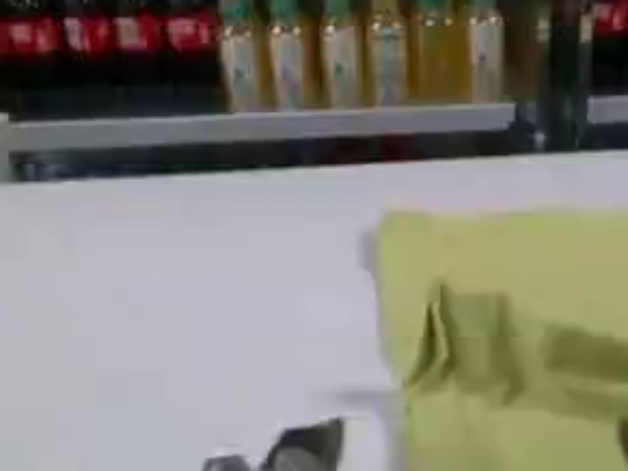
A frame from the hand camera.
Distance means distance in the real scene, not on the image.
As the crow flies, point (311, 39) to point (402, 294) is 78.5 cm.
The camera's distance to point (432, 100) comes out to 108.8 cm.
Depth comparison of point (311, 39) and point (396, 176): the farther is point (311, 39).
